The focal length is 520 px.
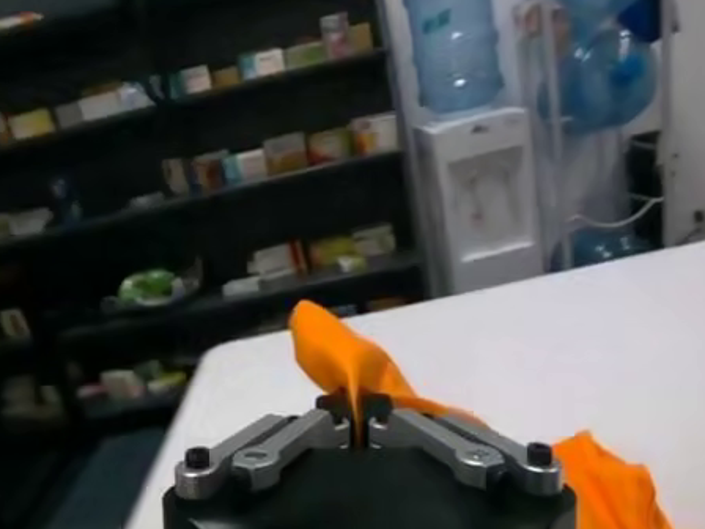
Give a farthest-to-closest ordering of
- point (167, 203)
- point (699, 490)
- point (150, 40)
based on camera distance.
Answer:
point (167, 203) > point (150, 40) > point (699, 490)

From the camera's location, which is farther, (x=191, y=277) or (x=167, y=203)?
(x=191, y=277)

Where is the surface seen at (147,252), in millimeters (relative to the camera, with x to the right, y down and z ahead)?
(-804, -46, 1980)

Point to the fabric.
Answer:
(346,359)

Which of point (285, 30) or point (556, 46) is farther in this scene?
point (285, 30)

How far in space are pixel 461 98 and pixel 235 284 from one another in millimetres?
989

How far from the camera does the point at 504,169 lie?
5.326ft

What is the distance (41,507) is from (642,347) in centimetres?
193.4

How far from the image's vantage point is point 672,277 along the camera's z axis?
1.956 feet

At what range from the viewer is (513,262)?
1.711 metres

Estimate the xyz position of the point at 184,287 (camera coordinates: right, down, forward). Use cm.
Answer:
(-61.2, 8.3, 185.2)

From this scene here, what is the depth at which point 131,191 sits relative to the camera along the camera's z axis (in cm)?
194.9

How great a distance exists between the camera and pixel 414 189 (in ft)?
6.028

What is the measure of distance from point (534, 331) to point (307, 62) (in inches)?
55.49

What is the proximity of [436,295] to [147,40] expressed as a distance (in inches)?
49.78

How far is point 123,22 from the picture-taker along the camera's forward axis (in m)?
1.721

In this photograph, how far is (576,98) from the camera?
1573 millimetres

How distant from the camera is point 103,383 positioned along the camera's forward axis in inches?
77.40
